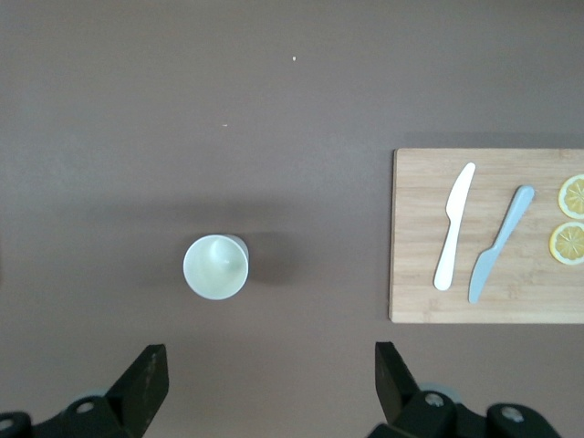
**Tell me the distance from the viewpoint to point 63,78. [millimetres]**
Depth: 468 millimetres.

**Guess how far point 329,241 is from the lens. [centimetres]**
It's about 48.8 centimetres away.

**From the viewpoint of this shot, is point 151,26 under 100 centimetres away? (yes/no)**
Yes.

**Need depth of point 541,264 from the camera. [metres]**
It's 0.474 metres away.

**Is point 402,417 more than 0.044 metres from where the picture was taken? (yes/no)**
Yes.

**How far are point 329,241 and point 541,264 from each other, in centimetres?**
It's about 28.8 centimetres.

